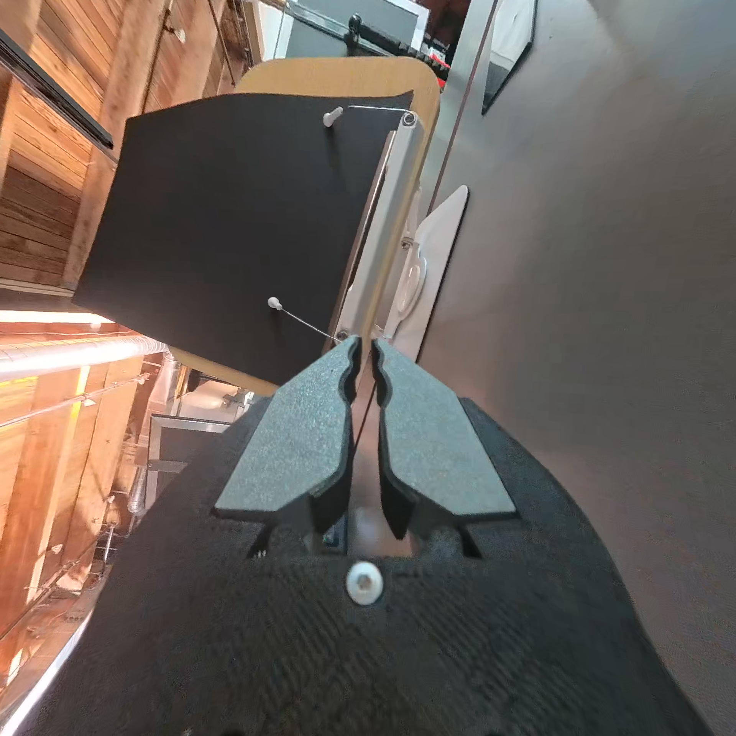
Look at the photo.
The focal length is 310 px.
### Find the real distance, not the image one, between pixel column 691, row 535 and pixel column 235, row 257. Use a full sentence.
The vector from pixel column 691, row 535 to pixel column 235, row 257 has a length of 372 millimetres.

### farther from camera: pixel column 650, row 22 or pixel column 575, row 121? Use a full sentence.
Out of pixel column 650, row 22 and pixel column 575, row 121, the one further from the camera is pixel column 575, row 121.

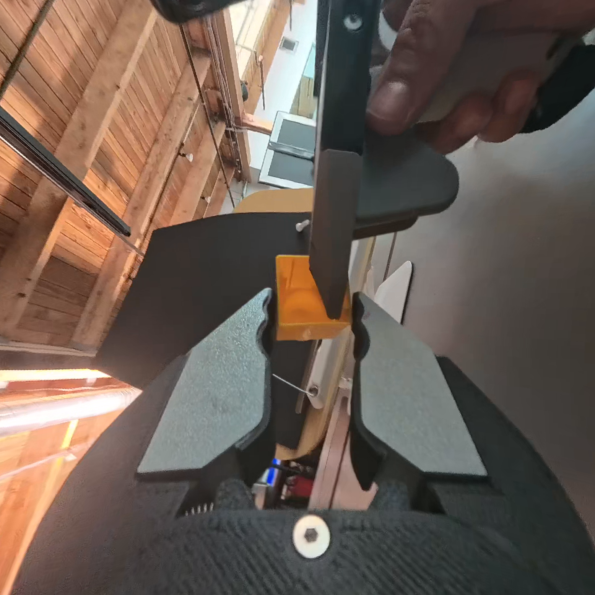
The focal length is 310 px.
### Find the real distance, not the image one, between pixel column 197, row 335 and pixel column 9, row 56. Use a full sentence.
The vector from pixel column 197, row 335 to pixel column 9, row 56 has a length of 3451 millimetres.

### farther from camera: pixel column 23, row 219 or pixel column 83, row 383? Use a full sentence.
Out of pixel column 23, row 219 and pixel column 83, row 383, the one further from the camera is pixel column 83, row 383.

